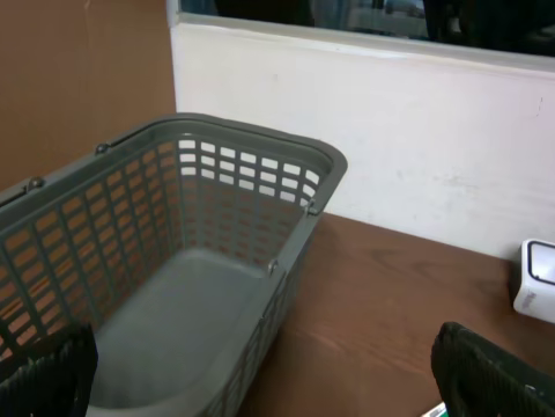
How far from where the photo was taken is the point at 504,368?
0.070 metres

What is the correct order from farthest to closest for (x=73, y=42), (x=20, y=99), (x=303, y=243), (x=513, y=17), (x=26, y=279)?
(x=513, y=17), (x=73, y=42), (x=20, y=99), (x=26, y=279), (x=303, y=243)

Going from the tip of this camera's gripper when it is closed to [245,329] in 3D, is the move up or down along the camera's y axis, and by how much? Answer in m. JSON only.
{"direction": "down", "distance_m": 0.051}

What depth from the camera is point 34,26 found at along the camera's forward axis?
0.501 meters

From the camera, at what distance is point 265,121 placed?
82.5 cm

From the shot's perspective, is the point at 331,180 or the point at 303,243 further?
the point at 331,180

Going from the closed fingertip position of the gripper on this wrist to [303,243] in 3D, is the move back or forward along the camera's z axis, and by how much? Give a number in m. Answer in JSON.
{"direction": "forward", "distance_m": 0.260}

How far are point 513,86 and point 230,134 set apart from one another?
47.5 cm

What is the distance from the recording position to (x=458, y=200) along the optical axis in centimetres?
75.8

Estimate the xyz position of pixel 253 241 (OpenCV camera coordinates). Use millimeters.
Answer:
(-41, 55, 629)

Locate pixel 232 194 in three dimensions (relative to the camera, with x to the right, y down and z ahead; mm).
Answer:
(-72, -23, 600)

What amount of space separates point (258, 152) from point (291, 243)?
23.1 centimetres

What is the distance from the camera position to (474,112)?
67.0 centimetres

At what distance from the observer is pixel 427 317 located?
641 mm

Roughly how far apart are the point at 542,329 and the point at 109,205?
711mm

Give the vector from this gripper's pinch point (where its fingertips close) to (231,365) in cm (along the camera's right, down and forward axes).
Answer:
(-2.4, 6.6, 14.1)

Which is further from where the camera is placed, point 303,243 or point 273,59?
point 273,59

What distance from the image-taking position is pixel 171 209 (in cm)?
61.7

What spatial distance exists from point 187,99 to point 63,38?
1.118 ft

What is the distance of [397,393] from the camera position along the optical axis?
0.526 metres

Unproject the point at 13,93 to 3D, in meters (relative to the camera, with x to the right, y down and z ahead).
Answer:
(-0.362, -0.158, 0.494)

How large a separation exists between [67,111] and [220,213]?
295 millimetres

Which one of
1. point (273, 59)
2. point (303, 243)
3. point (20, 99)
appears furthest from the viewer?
point (273, 59)

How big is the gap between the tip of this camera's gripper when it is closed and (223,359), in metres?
0.160

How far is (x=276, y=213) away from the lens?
1.899ft

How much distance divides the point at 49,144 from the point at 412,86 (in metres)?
0.623
